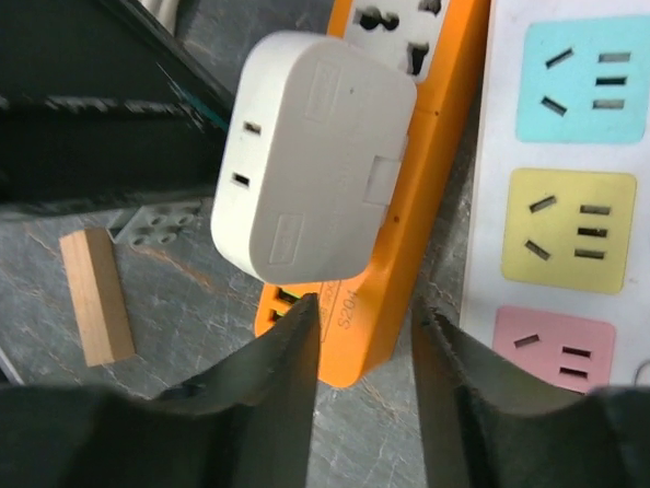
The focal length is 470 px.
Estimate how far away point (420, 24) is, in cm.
15.0
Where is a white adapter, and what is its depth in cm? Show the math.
Location: (323, 102)
Opposite edges: (283, 283), (339, 39)
Size in the image = sqrt((339 - 283)**2 + (283 - 39)**2) = 250 px
Real size ~ 6.3 cm
Distance = focal length * real size / size in the image = 470 * 6.3 / 250 = 11.8 cm
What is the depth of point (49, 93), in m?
0.106
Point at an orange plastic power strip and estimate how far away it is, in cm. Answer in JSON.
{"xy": [364, 301], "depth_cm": 16.6}
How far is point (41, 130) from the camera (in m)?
0.105
